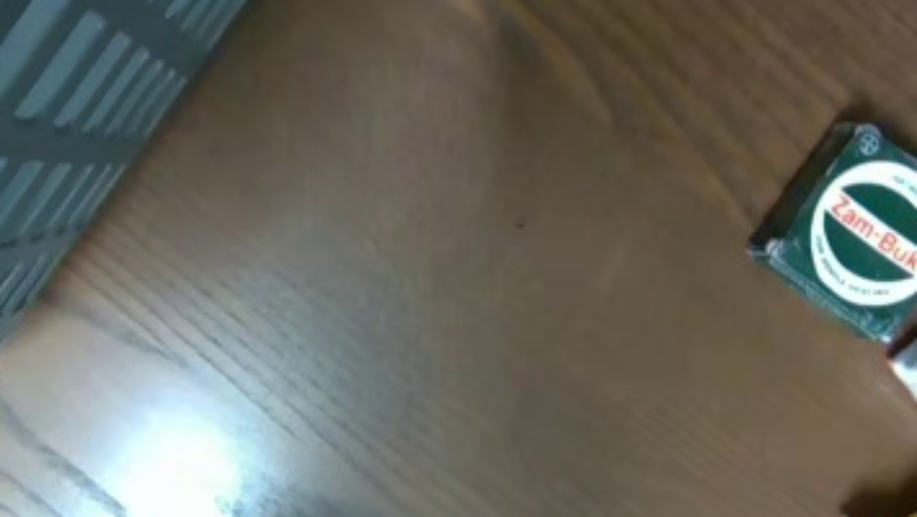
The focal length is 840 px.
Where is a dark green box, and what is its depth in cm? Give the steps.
Location: (861, 233)
Edges: (812, 302), (915, 159)
Size in pixels = √((915 - 812)² + (302 - 159)²) = 176 px
Real size ≈ 6.7 cm
Distance = focal length · real size / size in pixels = 840 · 6.7 / 176 = 32.0 cm
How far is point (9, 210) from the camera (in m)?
0.211
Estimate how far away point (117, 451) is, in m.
0.350
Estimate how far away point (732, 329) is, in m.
0.355
